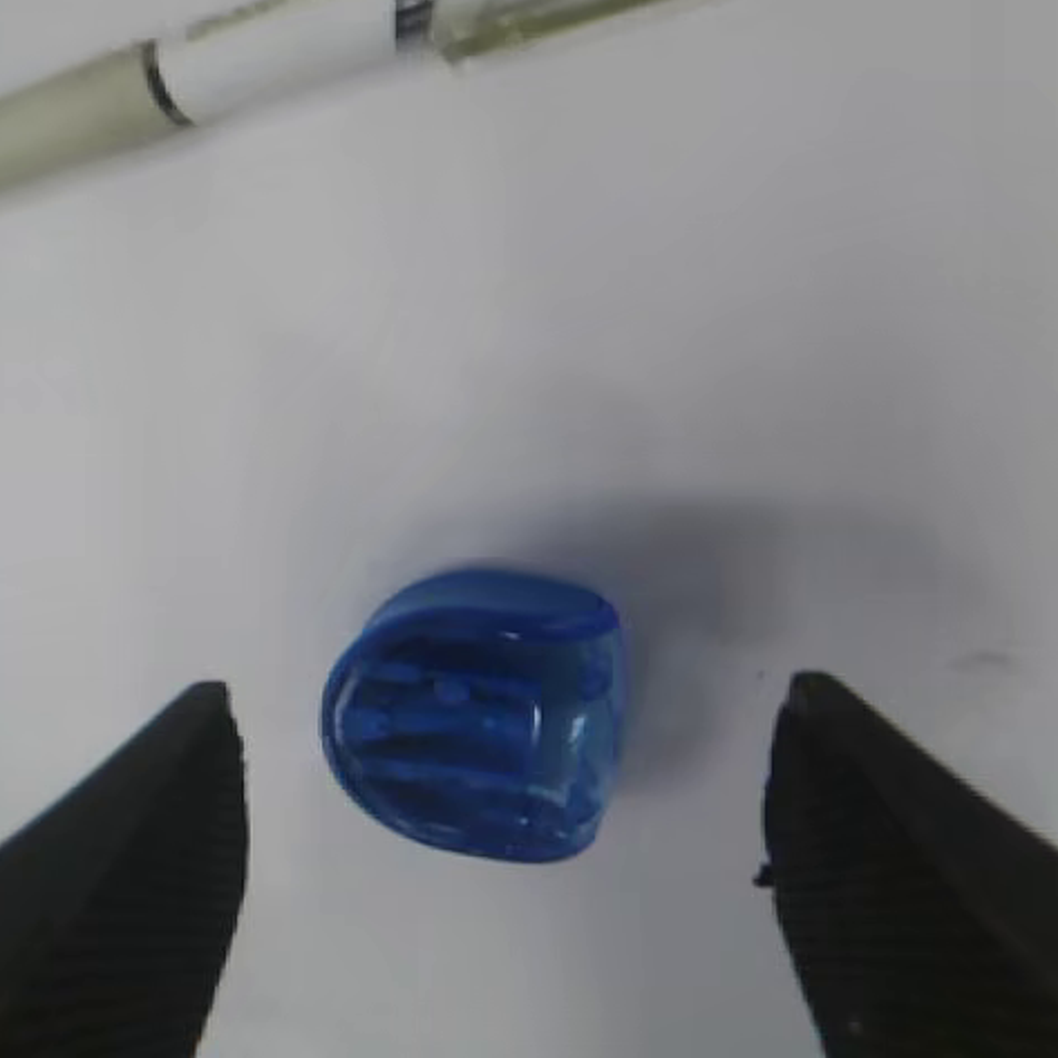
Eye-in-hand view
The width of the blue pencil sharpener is 40 mm.
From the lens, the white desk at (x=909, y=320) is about 145 mm away.
